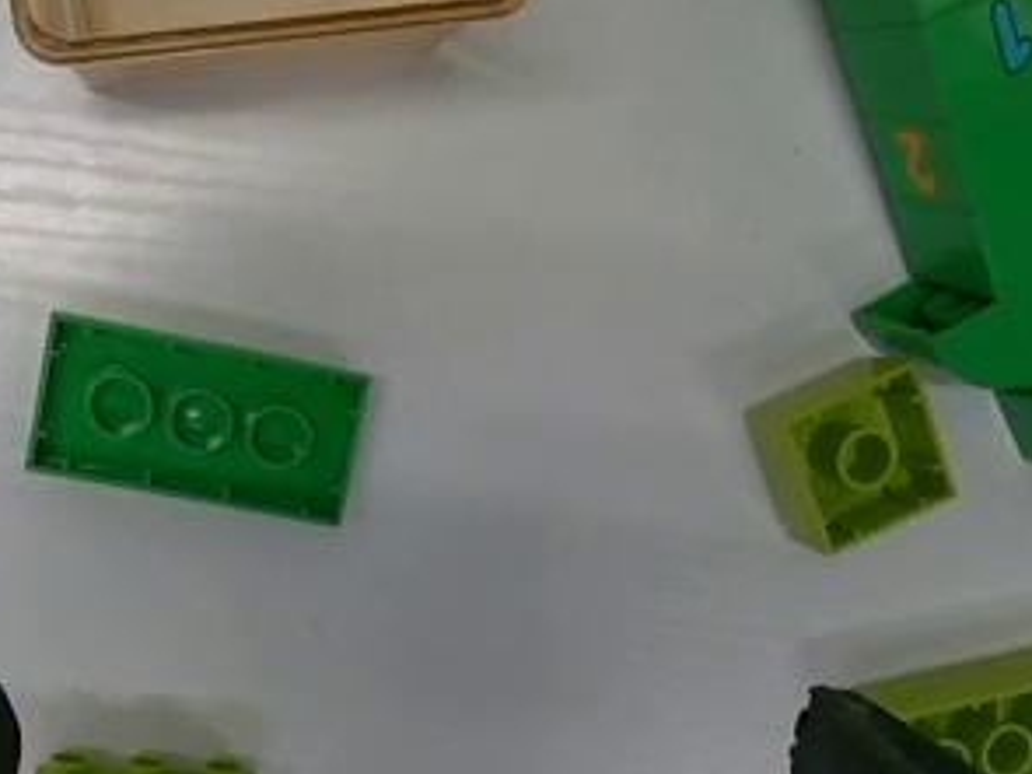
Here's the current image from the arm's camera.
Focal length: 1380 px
<question>Cutting a strip off one side of this photo to lose the green brick located at 145,411 but keep the lime brick located at 855,464, which side should I cut, left or right?</question>
<answer>Left</answer>
<question>In a photo editor, should I drag the lime brick located at 855,464 left or right to bring it horizontally closer to the green brick located at 145,411?</question>
<answer>Left</answer>
